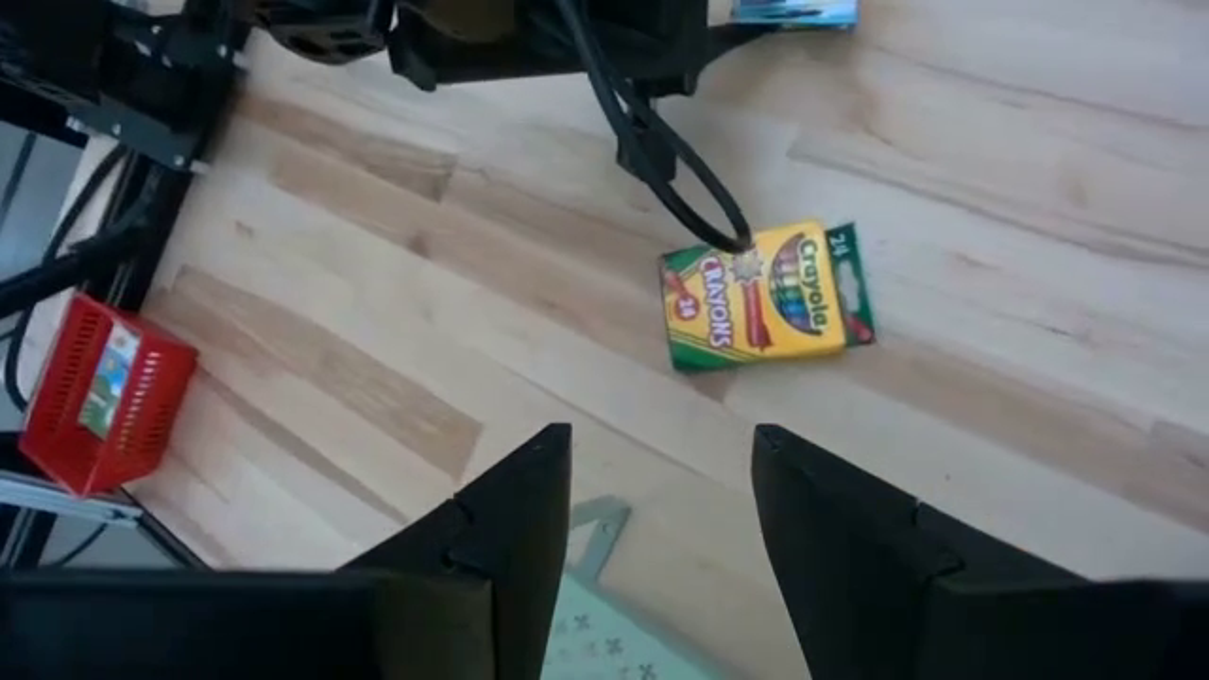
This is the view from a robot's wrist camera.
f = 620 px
[request] Where the basket at column 89, row 461 currently is, that's where the yellow-orange crayon box at column 752, row 310 should go; what's the move in the camera's left/right, up/down and forward/back directions? Give it in metres.
[reply] left by 0.562 m, down by 0.128 m and forward by 0.218 m
[request] Can you confirm whether the yellow-orange crayon box at column 752, row 310 is narrower than 0.1 m?
[reply] yes
